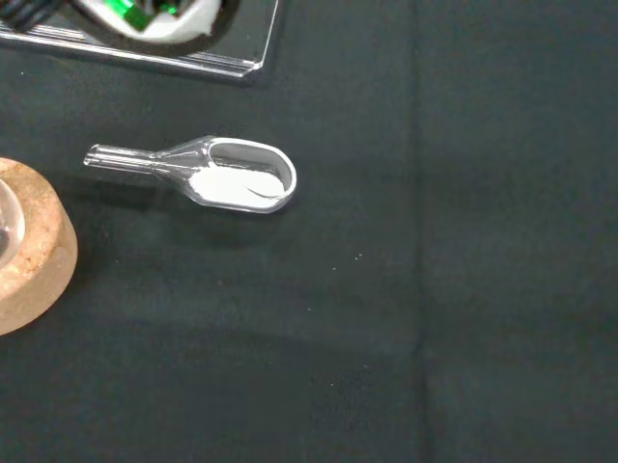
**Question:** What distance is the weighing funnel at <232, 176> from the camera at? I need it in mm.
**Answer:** 301 millimeters

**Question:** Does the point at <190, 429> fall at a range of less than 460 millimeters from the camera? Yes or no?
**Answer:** yes

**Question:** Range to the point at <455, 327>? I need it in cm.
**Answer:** 28.1 centimeters

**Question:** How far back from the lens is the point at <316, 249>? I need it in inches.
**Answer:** 11.6 inches

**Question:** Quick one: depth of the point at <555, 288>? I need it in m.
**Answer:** 0.297 meters

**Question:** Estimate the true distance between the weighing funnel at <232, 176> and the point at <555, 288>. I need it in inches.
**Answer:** 6.8 inches

